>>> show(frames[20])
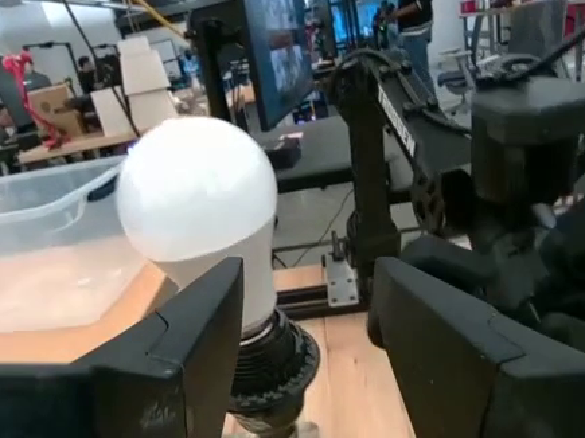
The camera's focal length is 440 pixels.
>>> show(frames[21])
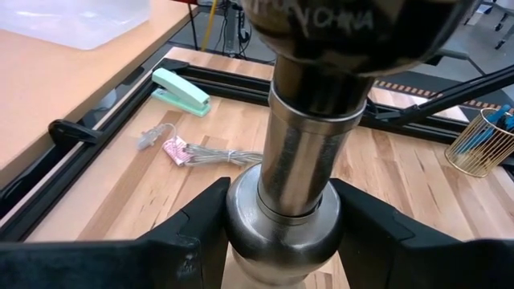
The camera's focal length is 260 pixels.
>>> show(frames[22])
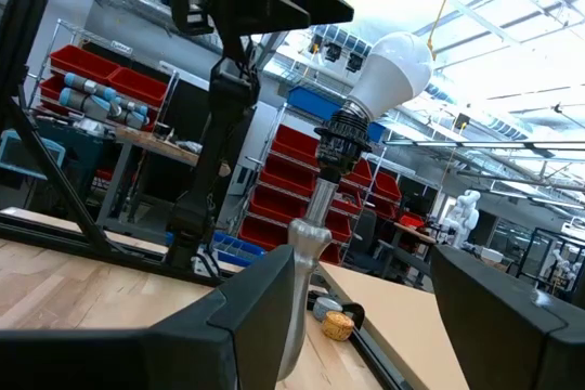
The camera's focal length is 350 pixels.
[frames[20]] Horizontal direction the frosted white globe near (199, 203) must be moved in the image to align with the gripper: right.
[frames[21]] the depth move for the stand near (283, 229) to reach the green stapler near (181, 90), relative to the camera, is farther
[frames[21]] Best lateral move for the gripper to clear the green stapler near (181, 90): right.
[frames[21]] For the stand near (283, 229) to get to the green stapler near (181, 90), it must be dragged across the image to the left.
